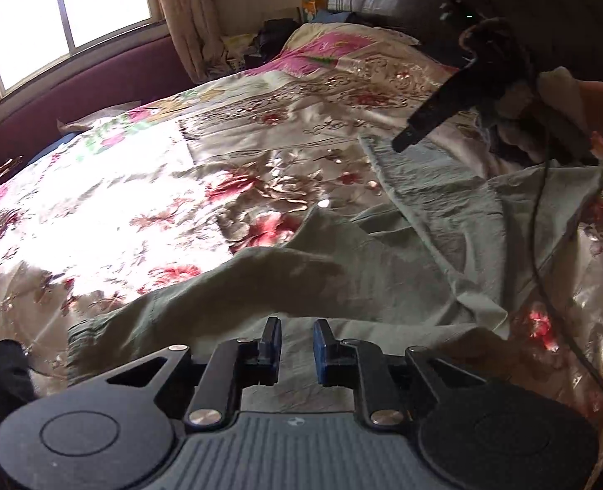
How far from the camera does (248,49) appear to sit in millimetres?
1735

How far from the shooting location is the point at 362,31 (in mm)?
924

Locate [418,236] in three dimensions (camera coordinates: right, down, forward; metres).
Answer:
(0.127, -0.009, 0.321)

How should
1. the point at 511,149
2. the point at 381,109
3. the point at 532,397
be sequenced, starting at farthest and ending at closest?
the point at 381,109
the point at 511,149
the point at 532,397

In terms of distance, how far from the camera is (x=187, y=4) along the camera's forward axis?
1541mm

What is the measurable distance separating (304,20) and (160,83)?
1.028 m

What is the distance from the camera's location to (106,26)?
1498mm

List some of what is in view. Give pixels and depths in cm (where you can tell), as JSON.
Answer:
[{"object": "floral bedspread", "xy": [136, 214], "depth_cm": 43.3}, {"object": "cable", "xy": [533, 231]}]

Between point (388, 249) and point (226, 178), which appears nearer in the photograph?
point (388, 249)

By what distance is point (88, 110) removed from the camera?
1.542 m

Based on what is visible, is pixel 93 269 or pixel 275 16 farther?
pixel 275 16

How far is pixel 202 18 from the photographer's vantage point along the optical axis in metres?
1.640

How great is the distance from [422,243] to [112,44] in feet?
7.580

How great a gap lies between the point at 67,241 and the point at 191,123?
0.450m

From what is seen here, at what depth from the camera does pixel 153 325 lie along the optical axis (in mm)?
225

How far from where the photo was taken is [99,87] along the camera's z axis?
153.0 cm

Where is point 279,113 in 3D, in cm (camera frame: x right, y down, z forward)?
(-5.1, -31.2, 69.2)

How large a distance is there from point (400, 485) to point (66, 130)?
2.161 m
